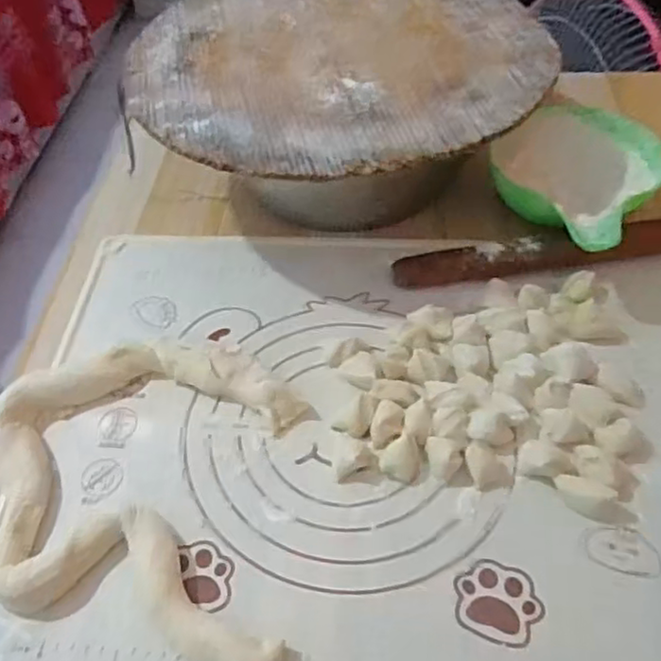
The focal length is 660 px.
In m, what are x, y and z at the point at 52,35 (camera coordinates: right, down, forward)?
(-0.665, -0.705, 1.529)

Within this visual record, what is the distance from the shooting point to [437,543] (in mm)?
422

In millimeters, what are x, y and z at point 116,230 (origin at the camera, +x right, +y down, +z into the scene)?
(-210, -98, 631)

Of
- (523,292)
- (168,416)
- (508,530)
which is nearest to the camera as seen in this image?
(508,530)

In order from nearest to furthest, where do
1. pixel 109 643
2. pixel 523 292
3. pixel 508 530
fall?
pixel 109 643 < pixel 508 530 < pixel 523 292

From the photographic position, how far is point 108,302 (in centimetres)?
57.2

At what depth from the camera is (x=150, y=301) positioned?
571 millimetres

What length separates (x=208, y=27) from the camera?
24.28 inches

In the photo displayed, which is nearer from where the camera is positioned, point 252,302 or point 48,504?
point 48,504

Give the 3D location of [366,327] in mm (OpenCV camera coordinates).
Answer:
(28, -2, 534)

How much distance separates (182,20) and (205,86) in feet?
0.430

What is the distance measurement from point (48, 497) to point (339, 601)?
21.2 cm

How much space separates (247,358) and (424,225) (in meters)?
0.249

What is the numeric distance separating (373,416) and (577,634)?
0.585 feet

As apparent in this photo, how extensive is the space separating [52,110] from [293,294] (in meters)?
1.265

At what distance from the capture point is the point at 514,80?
0.531 m

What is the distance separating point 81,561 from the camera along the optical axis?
401mm

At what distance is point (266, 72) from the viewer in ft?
1.828

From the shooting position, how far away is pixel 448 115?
19.90 inches

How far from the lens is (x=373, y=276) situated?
56.9 cm

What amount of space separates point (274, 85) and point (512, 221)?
25.1 centimetres

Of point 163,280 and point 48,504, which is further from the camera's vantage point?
point 163,280
